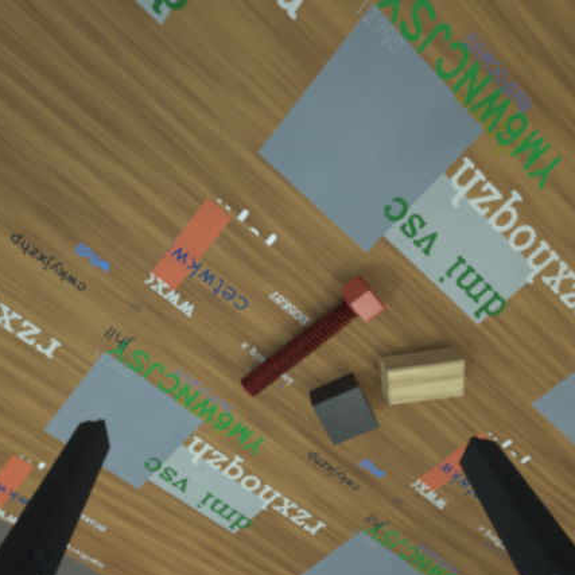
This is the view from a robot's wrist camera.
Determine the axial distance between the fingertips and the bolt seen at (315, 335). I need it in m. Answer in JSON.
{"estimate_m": 0.138}
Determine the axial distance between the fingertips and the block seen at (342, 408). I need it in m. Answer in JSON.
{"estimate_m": 0.128}
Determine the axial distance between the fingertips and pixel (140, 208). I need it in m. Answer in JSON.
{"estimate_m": 0.169}
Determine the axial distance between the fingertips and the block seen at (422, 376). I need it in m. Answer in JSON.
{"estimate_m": 0.131}
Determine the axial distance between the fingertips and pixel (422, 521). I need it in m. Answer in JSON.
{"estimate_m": 0.128}
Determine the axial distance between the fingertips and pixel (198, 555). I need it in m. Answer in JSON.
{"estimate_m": 0.123}
